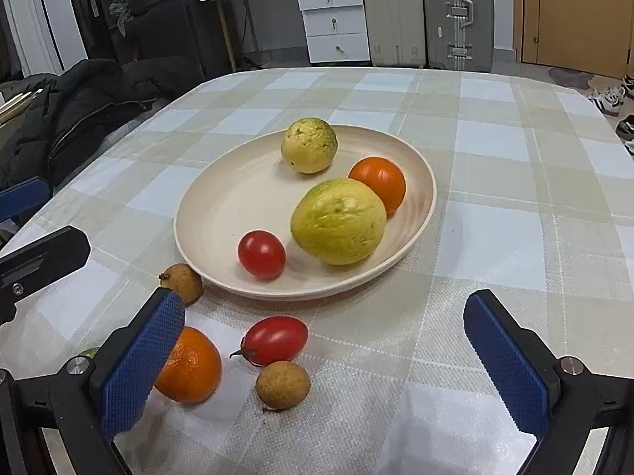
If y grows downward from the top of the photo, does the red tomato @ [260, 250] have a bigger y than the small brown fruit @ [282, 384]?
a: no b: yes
a

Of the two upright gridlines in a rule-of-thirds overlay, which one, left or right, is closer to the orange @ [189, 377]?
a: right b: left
b

